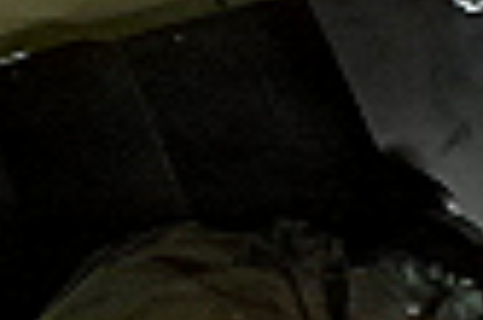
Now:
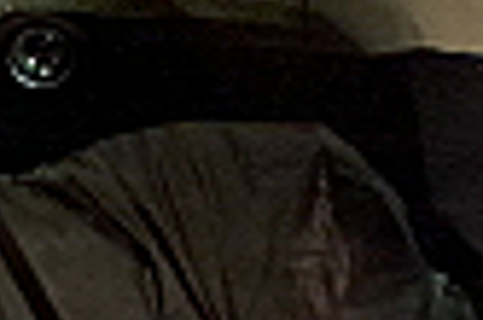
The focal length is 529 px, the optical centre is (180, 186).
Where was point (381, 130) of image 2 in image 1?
[302, 81]
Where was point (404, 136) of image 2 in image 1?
[327, 78]
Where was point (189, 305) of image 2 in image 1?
out of view
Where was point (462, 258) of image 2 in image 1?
[420, 188]
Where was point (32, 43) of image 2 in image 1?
out of view
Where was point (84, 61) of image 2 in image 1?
out of view
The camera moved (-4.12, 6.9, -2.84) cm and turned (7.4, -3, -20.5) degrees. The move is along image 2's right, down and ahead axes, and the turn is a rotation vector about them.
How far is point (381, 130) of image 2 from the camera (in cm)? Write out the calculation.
In image 1: (302, 81)
Lens distortion: small
Corrected for the turn = (302, 81) rotated by (-7.4, 3, 20.5) degrees = (347, 202)
Shift in y = 202 - 130 = 72 px
Pixels from centre = 202 - 186 = 16 px
Depth = (focal length * move down - pixels from centre * move ahead) / shift = (529 * 6.9 - 16 * (-2.84)) / 72 = (3650.1 - (-45.44)) / 72 = 3695.54 / 72 = 51.3 cm
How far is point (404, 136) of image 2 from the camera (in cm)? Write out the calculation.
In image 1: (327, 78)
Lens distortion: small
Corrected for the turn = (327, 78) rotated by (-7.4, 3, 20.5) degrees = (372, 208)
Shift in y = 208 - 136 = 72 px
Pixels from centre = 208 - 186 = 22 px
Depth = (focal length * move down - pixels from centre * move ahead) / shift = (529 * 6.9 - 22 * (-2.84)) / 72 = (3650.1 - (-62.48)) / 72 = 3712.58 / 72 = 51.6 cm
